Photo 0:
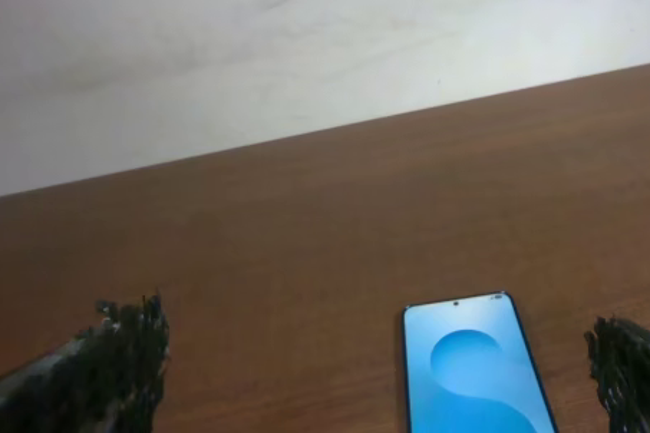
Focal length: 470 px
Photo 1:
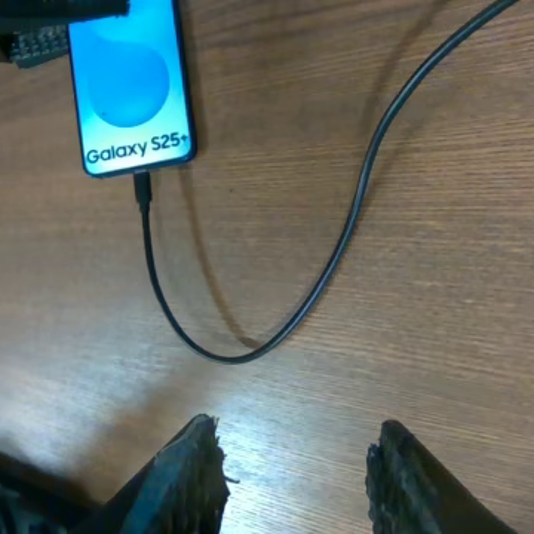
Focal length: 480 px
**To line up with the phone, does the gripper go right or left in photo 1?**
left

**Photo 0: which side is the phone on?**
right

